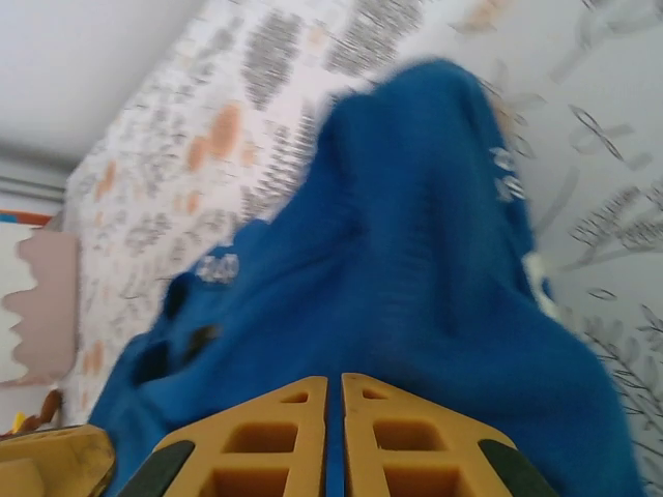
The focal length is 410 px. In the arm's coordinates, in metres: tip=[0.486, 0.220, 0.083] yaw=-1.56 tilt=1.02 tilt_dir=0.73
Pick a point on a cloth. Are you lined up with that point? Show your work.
Cloth: pixel (387, 274)
Where the gripper would land if it went straight down: (469, 380)
Offset right in the picture ≈ 0.018 m (measured parallel to the ground, though from here the point appears left of the landing spot)
Offset up in the picture ≈ 0.026 m
Picture right, in the arm's axes = (cos(yaw), sin(yaw)) = (cos(-1.56), sin(-1.56)) = (0.011, -1.000)
Picture up, in the arm's axes = (-sin(yaw), cos(yaw)) = (1.000, 0.011)
Move = offset right · picture right + offset up · picture up = 0.018 · (0.011, -1.000) + 0.026 · (1.000, 0.011) = (0.026, -0.018) m
New position = tip + move = (0.486, 0.220) + (0.026, -0.018) = (0.512, 0.202) m
Distance to move = √(0.026² + (-0.018)²) = 0.032 m
Lined up (within 0.02 m)? 0.032 ≥ 0.02, so no
